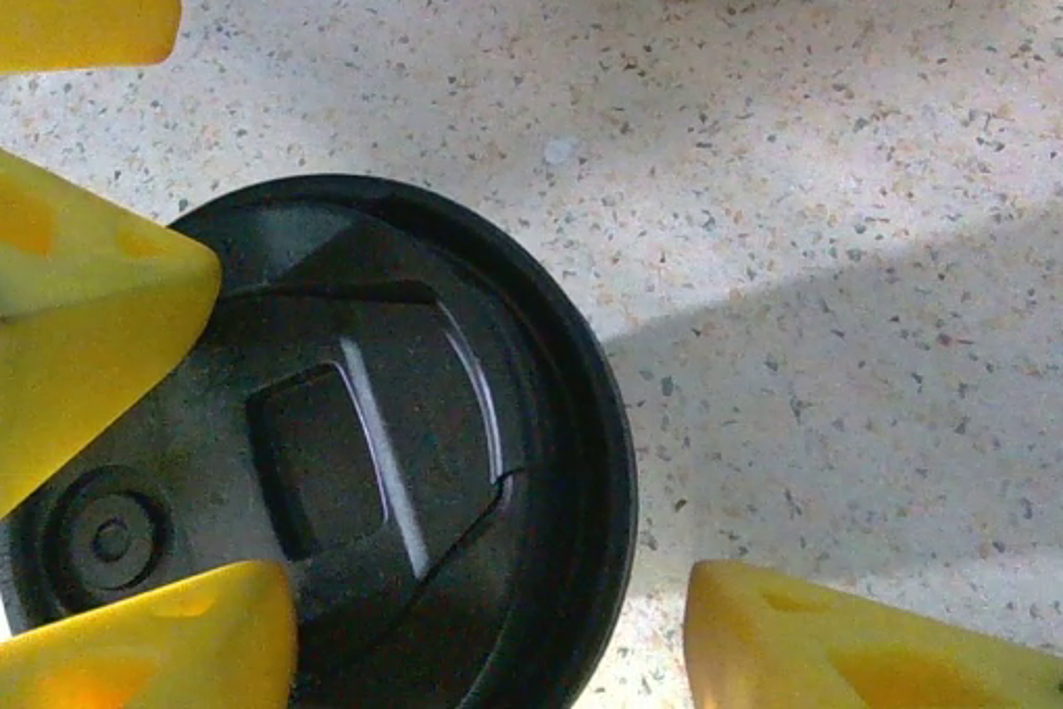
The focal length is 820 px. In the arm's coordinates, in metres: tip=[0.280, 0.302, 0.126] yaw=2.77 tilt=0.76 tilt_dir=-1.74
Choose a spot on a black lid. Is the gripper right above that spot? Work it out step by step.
Black lid: pixel (367, 459)
Going straight down, the gripper lands at: (486, 603)
Error right in the picture ≈ -0.014 m
Error up in the picture ≈ 0.016 m
Picture right, in the arm's axes = (cos(yaw), sin(yaw)) = (cos(2.77), sin(2.77)) = (-0.932, 0.363)
Picture up, in the arm's axes = (-sin(yaw), cos(yaw)) = (-0.363, -0.932)
Move = error right × picture right + error up × picture up = -0.014 × (-0.932, 0.363) + 0.016 × (-0.363, -0.932) = (0.007, -0.020) m
New position = tip + move = (0.280, 0.302) + (0.007, -0.020) = (0.287, 0.282) m
Length of the move = √(0.007² + (-0.020)²) = 0.021 m
Lined up (within 0.02 m)? 0.021 ≥ 0.02, so no
